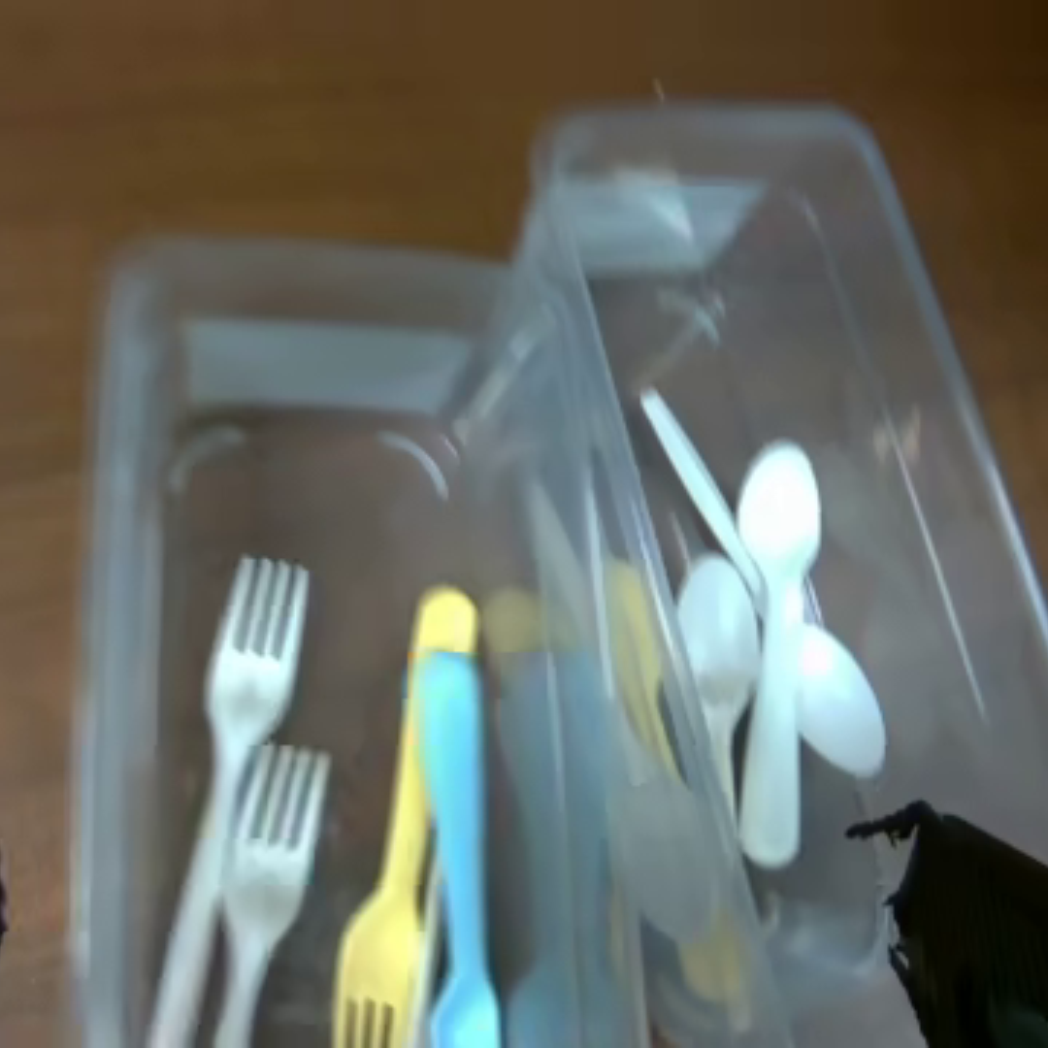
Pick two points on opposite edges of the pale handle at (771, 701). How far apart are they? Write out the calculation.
Real size ≈ 10.6 cm
Endpoints: (769, 868), (773, 583)
Size in the image = √((773 − 769)² + (868 − 583)²) = 285 px
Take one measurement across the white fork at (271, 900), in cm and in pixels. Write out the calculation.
Real size ≈ 2.5 cm
Endpoints: (222, 889), (299, 906)
Size in the image = √((299 − 222)² + (906 − 889)²) = 79 px
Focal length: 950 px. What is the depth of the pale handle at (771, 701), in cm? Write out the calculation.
Distance from the camera = focal length × real size / size in the image = 950 × 10.6 / 285 = 35.3 cm
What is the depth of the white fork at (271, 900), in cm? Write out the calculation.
Distance from the camera = focal length × real size / size in the image = 950 × 2.5 / 79 = 30.1 cm
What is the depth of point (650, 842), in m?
0.337
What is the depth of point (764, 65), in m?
0.466
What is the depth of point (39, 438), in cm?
32.9
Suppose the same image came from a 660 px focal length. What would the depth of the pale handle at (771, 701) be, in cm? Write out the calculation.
Distance from the camera = focal length × real size / size in the image = 660 × 10.6 / 285 = 24.5 cm
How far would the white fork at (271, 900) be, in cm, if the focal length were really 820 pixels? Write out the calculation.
Distance from the camera = focal length × real size / size in the image = 820 × 2.5 / 79 = 25.9 cm
